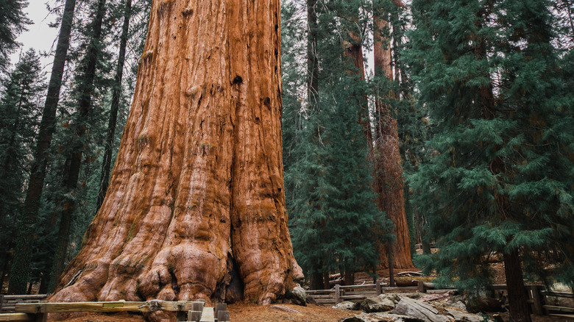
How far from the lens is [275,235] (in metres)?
5.97

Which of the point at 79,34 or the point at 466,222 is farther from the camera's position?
the point at 79,34

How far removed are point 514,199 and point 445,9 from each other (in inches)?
219

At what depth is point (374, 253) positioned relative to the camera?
13.4 meters

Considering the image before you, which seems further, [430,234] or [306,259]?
[306,259]

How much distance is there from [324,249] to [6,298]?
32.8 feet

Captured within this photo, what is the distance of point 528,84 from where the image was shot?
27.3 feet

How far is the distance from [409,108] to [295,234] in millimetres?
10044

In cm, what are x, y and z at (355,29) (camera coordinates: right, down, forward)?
(307, -590, 1575)

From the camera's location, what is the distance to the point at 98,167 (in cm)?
2552

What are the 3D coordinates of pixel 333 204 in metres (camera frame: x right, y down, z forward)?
(1.83, 1.68, 13.78)

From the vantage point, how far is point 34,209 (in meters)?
13.1

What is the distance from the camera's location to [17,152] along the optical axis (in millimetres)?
19578

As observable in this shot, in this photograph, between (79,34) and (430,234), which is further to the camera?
(79,34)

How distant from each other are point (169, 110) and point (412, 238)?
17524mm

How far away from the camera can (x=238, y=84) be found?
6555 millimetres

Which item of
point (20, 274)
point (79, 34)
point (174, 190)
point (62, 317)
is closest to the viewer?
point (62, 317)

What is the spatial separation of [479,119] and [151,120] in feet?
25.4

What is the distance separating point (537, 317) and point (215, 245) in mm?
9476

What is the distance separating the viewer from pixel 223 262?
206 inches

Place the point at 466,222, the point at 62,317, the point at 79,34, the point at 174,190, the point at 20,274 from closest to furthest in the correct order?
the point at 62,317 < the point at 174,190 < the point at 466,222 < the point at 20,274 < the point at 79,34

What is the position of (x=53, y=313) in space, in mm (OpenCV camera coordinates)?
(-2991, 1954, 4516)

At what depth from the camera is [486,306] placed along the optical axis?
33.8 ft
